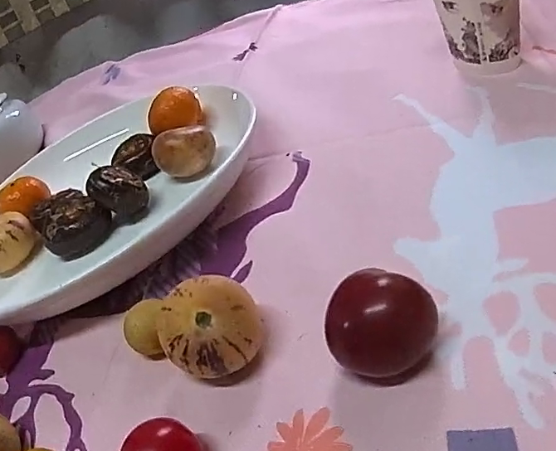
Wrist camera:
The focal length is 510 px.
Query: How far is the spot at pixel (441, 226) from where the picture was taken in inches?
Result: 9.1
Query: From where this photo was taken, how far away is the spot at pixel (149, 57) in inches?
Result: 24.6
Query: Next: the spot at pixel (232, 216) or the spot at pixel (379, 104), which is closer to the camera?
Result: spot at pixel (232, 216)
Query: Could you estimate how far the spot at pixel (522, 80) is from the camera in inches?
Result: 12.2
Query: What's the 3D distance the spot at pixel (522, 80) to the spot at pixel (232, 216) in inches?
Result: 8.4
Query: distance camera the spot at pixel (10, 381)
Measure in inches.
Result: 9.9
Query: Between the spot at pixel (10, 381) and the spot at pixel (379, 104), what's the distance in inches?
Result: 11.5
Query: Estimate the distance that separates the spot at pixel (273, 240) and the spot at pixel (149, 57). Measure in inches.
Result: 18.0
